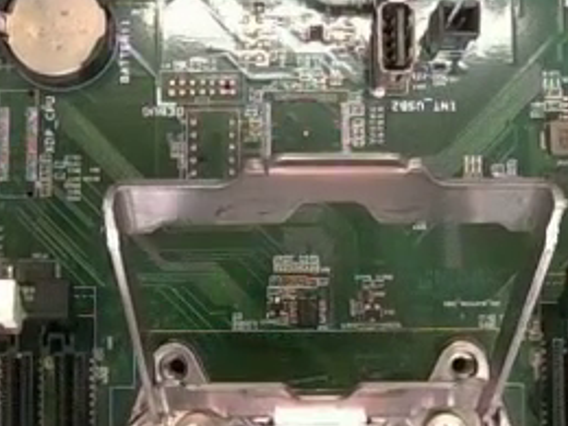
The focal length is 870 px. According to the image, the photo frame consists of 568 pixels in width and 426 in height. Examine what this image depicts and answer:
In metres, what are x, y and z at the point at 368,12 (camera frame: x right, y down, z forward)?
(0.017, -0.040, 0.175)

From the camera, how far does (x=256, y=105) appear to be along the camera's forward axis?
0.568ft

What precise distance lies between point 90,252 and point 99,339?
17mm

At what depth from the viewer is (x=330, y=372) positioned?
0.17m

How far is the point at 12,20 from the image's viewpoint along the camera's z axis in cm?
16.9

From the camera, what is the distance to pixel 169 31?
17.5cm

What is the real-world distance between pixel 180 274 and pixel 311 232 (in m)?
0.03

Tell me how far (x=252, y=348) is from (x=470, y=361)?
0.139ft

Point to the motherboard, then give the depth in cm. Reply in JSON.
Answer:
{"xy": [241, 53], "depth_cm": 17.4}

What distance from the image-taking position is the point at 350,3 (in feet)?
0.58

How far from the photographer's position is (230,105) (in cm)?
17.3

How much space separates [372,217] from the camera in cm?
16.8

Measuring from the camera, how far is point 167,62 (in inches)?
6.85

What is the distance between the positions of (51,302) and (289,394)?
0.05 metres

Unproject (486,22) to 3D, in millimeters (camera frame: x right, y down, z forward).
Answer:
(40, -38, 175)

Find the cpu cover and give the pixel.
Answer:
[326, 182]
